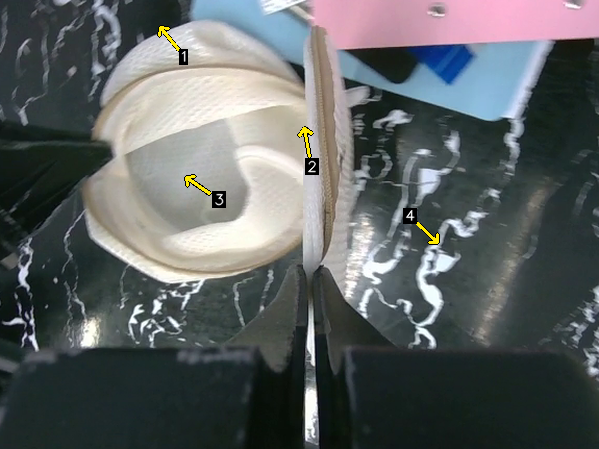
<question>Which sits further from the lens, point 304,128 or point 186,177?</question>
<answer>I'd go with point 186,177.</answer>
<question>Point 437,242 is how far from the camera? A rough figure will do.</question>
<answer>It's roughly 291 millimetres from the lens.</answer>
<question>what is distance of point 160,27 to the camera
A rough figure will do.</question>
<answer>The camera is 281 millimetres from point 160,27.</answer>
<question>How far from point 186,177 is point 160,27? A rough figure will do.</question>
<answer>Straight line: 104 millimetres.</answer>
